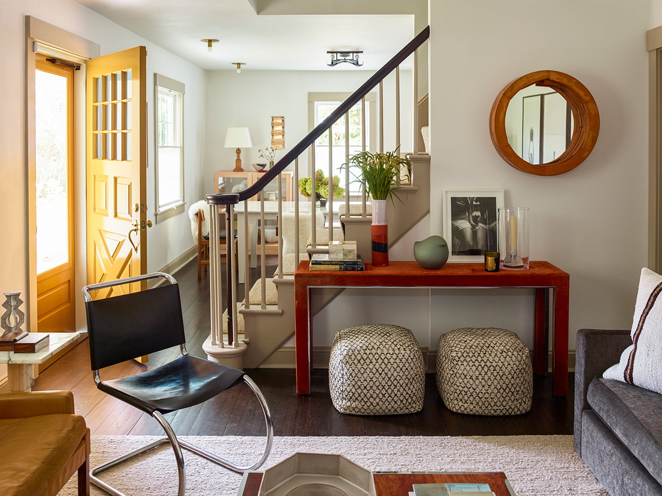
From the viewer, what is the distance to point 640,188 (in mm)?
3270

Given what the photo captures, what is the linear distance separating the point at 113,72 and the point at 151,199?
2.14m

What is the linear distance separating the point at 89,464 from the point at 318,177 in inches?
173

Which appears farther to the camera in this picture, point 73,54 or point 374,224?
point 73,54

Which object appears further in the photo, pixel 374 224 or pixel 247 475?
pixel 374 224

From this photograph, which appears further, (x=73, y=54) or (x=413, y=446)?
(x=73, y=54)

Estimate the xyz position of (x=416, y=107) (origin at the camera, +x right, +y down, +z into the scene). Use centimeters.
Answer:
(52, -86, 341)

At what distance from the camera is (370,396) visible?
9.04 ft

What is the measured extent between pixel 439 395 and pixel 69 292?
2.75 metres

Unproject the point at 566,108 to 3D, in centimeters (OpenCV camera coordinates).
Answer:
(136, -80, 322)

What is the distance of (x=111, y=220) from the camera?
3.87 meters

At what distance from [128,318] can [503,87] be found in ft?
7.82

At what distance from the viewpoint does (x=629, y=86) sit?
320cm

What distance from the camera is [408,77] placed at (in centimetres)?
777

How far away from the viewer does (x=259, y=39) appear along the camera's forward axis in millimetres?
5535

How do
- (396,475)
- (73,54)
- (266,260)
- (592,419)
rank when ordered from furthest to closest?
(266,260) > (73,54) > (592,419) > (396,475)

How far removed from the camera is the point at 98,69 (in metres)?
3.81

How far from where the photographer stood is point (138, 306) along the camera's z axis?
235 centimetres

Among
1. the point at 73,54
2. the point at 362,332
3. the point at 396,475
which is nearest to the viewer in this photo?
the point at 396,475

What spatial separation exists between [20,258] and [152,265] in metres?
2.41

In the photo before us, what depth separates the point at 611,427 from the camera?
1974mm

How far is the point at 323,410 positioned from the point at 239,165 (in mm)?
5487

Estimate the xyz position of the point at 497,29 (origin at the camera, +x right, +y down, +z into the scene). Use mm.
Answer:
(949, -1243, 3186)
